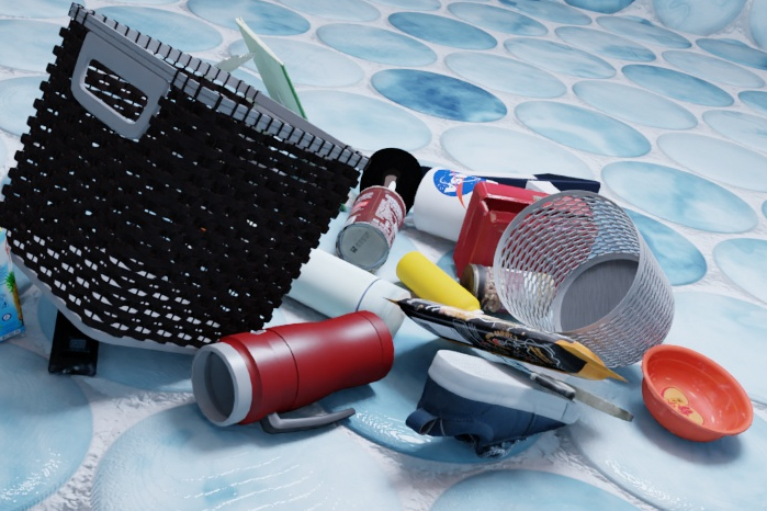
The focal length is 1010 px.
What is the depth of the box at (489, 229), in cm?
128.7
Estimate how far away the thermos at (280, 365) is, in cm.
98.3
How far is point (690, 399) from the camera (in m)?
1.076
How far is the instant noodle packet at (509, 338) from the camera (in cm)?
105.0
